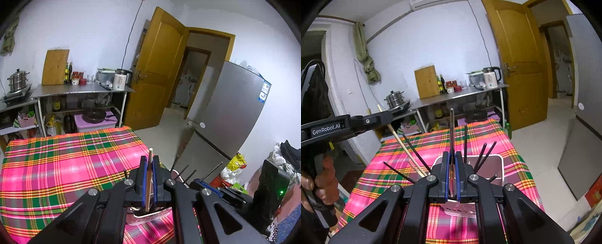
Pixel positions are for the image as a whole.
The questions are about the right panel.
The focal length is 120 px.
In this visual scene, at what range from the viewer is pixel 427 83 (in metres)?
1.525

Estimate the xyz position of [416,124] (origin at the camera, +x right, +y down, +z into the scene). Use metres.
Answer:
(-0.412, -0.024, 1.367)

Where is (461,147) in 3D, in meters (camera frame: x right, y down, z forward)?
(0.047, 0.094, 0.488)

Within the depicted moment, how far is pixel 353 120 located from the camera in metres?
0.089

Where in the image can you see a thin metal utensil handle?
(451,131)

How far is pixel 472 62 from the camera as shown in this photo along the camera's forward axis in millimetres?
1448

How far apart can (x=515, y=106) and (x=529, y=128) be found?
0.469 metres

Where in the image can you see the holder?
[499,165]

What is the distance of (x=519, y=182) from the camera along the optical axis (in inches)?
10.08

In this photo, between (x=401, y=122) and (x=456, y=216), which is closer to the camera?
(x=456, y=216)

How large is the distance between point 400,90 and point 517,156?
173.3 centimetres

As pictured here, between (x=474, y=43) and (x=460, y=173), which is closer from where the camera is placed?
(x=460, y=173)

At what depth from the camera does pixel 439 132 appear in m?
0.653

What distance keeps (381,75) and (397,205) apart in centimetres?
195.2

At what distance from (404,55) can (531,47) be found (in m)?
1.787

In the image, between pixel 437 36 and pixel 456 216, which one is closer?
pixel 456 216

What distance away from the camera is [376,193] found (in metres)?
0.341

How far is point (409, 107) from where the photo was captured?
1.434 meters

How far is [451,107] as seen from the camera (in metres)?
1.616
